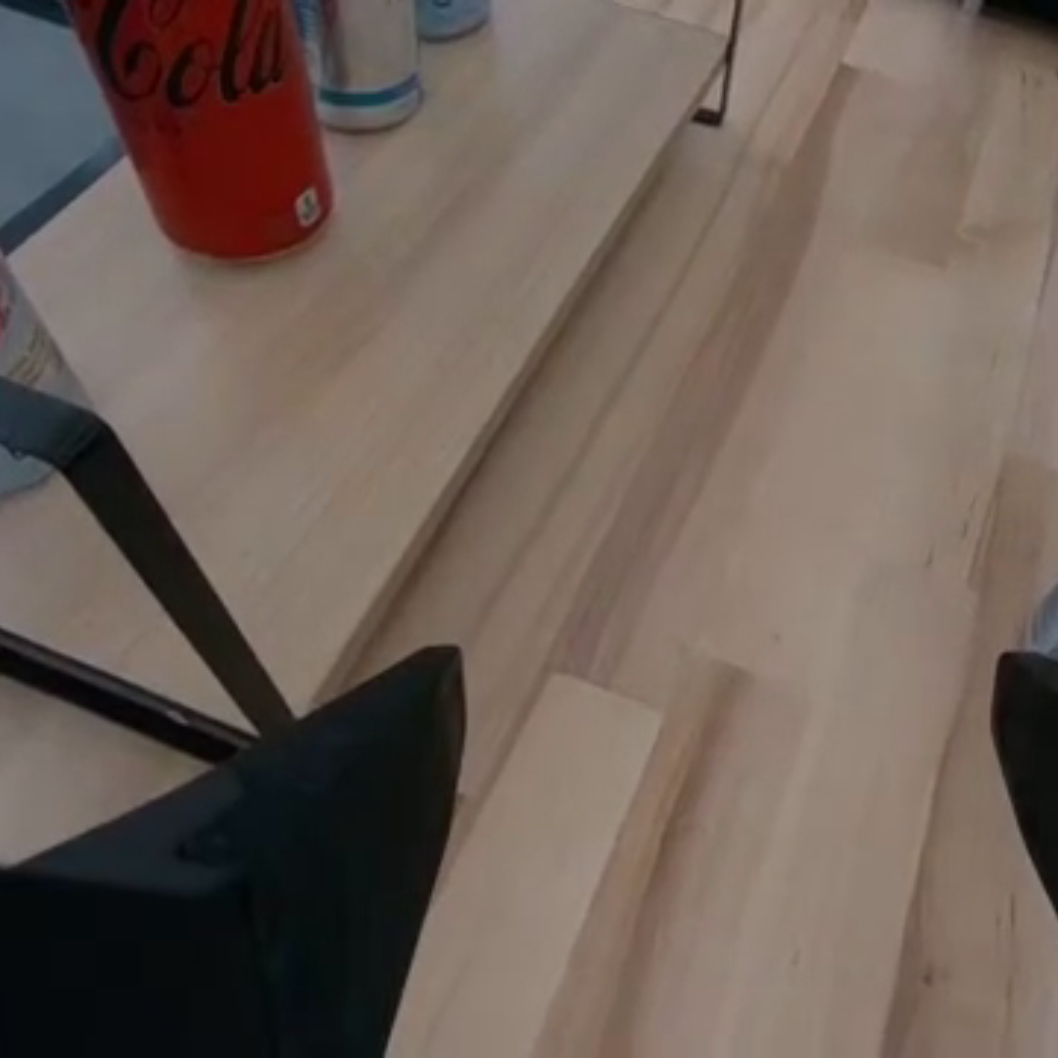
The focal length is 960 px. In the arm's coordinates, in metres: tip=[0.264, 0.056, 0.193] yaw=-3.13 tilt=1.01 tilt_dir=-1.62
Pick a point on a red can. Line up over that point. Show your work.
Red can: at (195, 60)
Spot straight below the gripper: (642, 1042)
Offset right in the image: about -0.151 m
Offset up in the image: about 0.243 m
Image right, in the arm's axes = (cos(yaw), sin(yaw)) = (cos(-3.13), sin(-3.13)) = (-1.000, -0.012)
Image up, in the arm's axes = (-sin(yaw), cos(yaw)) = (0.012, -1.000)
Move = offset right * image right + offset up * image up = -0.151 * (-1.000, -0.012) + 0.243 * (0.012, -1.000) = (0.154, -0.241) m
Goal = tip + move = (0.264, 0.056) + (0.154, -0.241) = (0.418, -0.185) m
Length of the move = sqrt(0.154^2 + (-0.241)^2) = 0.286 m
Lined up before the move (within 0.02 m)? 0.286 >= 0.02, so no
